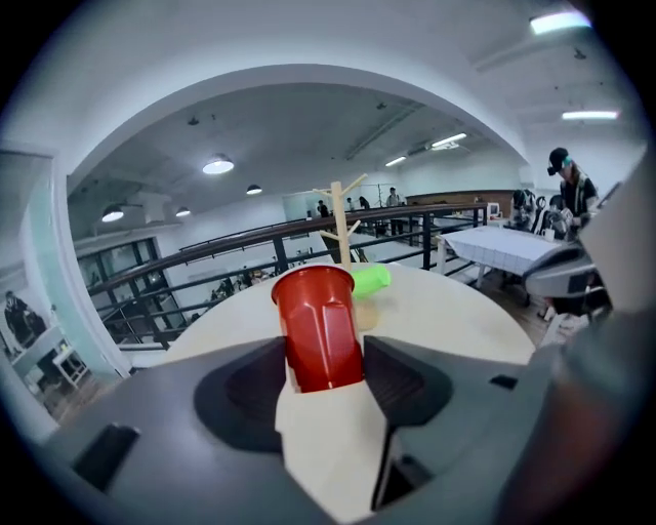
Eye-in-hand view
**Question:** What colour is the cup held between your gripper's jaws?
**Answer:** The cup is red.

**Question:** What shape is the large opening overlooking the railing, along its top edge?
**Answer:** A curved arch

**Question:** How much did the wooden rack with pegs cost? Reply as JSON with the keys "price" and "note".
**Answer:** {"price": null, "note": "The photo can't show what the rack cost."}

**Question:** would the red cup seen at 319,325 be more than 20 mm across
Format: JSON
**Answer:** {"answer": true}

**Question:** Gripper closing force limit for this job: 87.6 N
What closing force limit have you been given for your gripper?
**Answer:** 87.6 N

